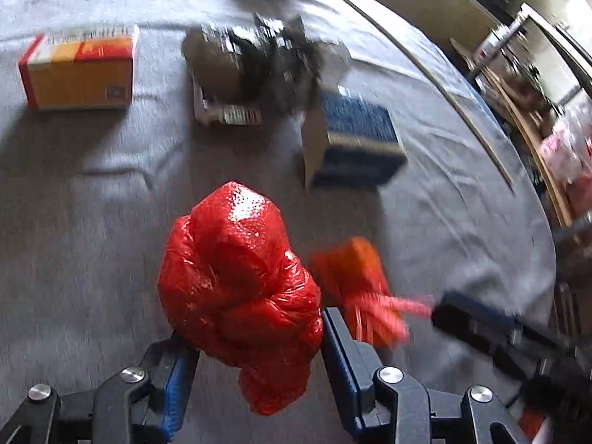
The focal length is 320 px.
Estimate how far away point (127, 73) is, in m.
0.176
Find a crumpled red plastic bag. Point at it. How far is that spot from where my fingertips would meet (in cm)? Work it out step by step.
Where the fingertips would meet: pixel (256, 317), depth ≈ 13.1 cm
Crumpled red plastic bag: pixel (240, 288), depth ≈ 8.9 cm
Ahead = object depth − fingertip depth = 8.9 − 13.1 = -4.2 cm
Right of the fingertips ≈ -0.5 cm
Down from the fingertips ≈ -1.9 cm
Total distance = √(ahead² + right² + down²) = √((-4.2)² + (-0.5)² + (-1.9)²) = 4.6 cm
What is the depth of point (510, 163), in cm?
37.0
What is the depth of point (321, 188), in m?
0.225
